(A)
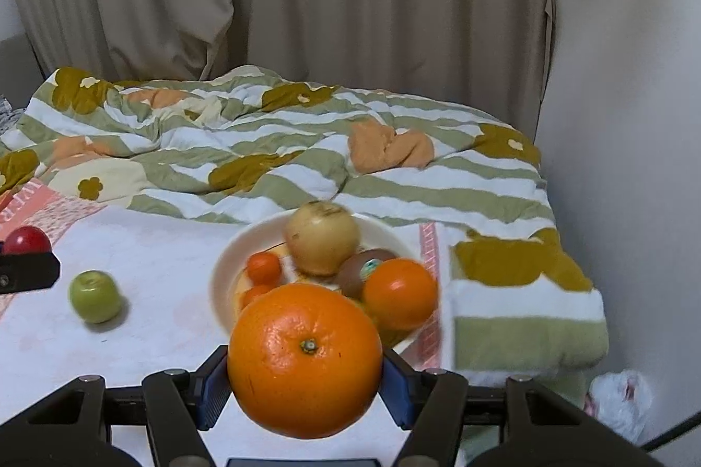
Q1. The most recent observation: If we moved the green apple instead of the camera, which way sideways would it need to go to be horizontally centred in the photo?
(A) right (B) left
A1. (A) right

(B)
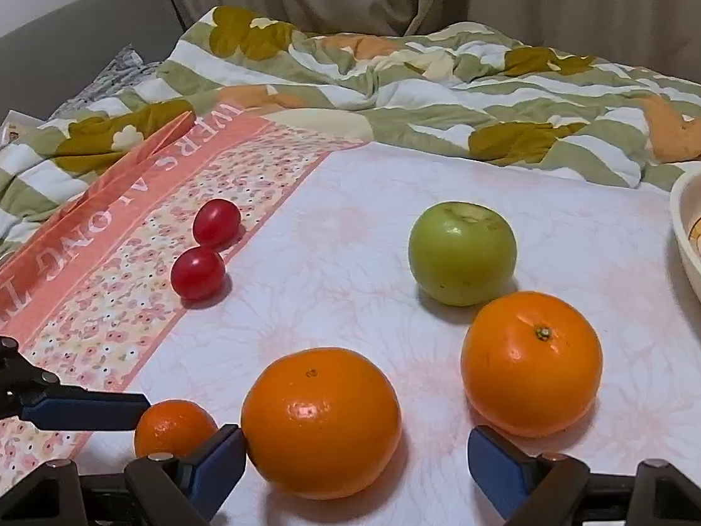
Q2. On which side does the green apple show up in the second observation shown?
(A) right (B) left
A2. (A) right

